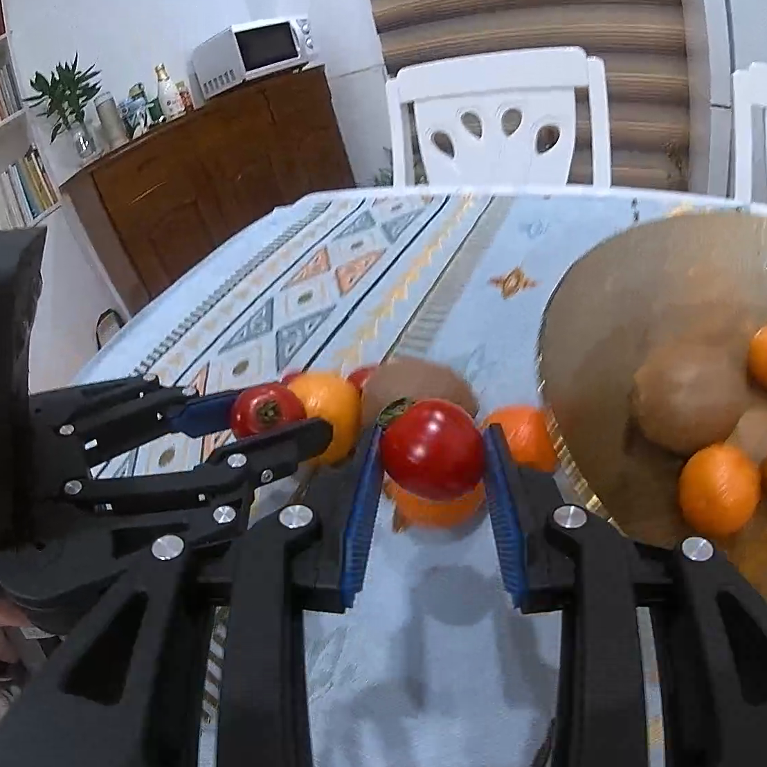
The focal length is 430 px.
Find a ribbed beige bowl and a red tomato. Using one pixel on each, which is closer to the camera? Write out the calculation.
Ribbed beige bowl: pixel (592, 350), depth ≈ 22.1 cm
Red tomato: pixel (430, 450), depth ≈ 10.8 cm
Depths: 10.8 < 22.1
Closer: red tomato
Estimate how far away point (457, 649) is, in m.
0.147
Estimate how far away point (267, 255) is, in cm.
51.1
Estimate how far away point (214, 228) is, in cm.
131.0
